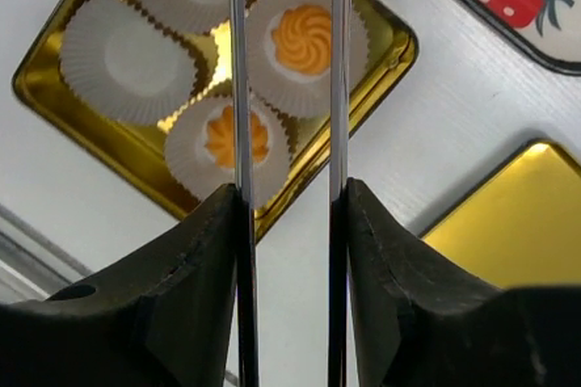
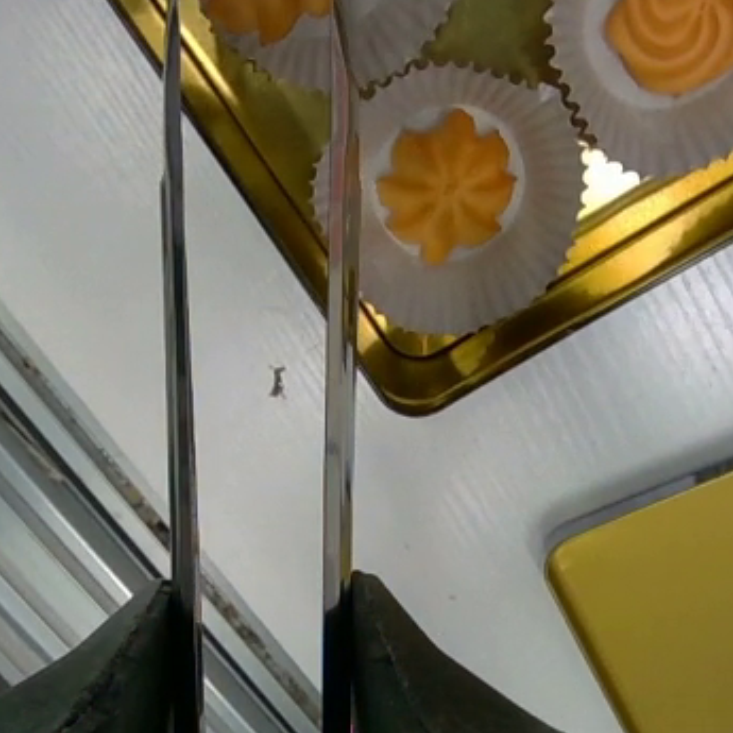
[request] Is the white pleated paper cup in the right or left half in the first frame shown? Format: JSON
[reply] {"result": "left"}
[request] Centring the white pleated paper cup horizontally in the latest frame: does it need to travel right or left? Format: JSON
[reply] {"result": "left"}
